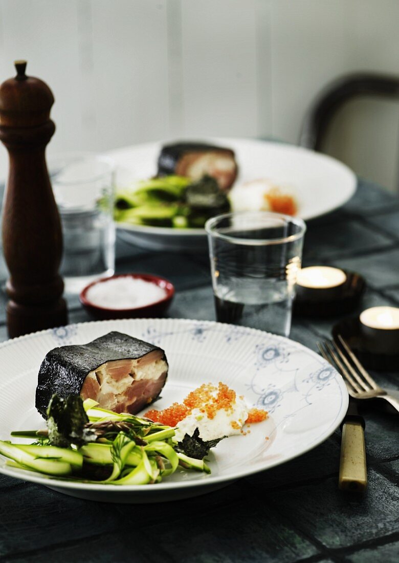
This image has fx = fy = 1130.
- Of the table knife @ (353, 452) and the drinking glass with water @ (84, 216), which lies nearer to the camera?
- The table knife
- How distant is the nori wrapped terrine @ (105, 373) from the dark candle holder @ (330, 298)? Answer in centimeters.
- 21.6 cm
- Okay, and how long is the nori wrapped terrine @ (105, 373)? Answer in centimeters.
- 7.8 cm
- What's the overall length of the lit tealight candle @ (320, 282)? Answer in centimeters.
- 3.6 cm
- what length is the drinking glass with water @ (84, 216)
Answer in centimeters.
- 10.2 cm
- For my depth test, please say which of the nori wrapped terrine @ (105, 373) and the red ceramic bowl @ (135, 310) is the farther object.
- The red ceramic bowl
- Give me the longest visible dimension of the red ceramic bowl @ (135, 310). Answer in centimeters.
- 6.6 cm
